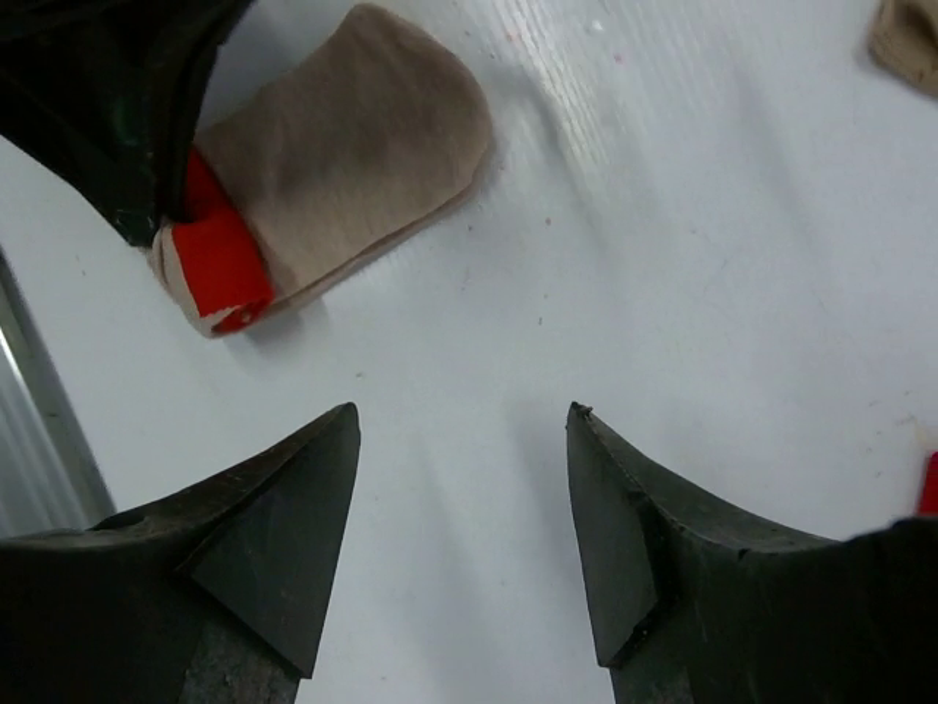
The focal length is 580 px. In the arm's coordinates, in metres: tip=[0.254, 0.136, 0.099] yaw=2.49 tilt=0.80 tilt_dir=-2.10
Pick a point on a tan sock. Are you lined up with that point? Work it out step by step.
Tan sock: at (356, 147)
Going straight down, the gripper lands at: (498, 376)
Gap right in the image: about -0.057 m
Gap up in the image: about 0.093 m
Image right, in the arm's axes = (cos(yaw), sin(yaw)) = (cos(2.49), sin(2.49)) = (-0.795, 0.606)
Image up, in the arm's axes = (-sin(yaw), cos(yaw)) = (-0.606, -0.795)
Move = gap right * image right + gap up * image up = -0.057 * (-0.795, 0.606) + 0.093 * (-0.606, -0.795) = (-0.011, -0.108) m
Target = tip + move = (0.254, 0.136) + (-0.011, -0.108) = (0.243, 0.028) m
Length of the move = sqrt((-0.011)^2 + (-0.108)^2) = 0.109 m
Lined up (within 0.02 m)? 0.109 >= 0.02, so no
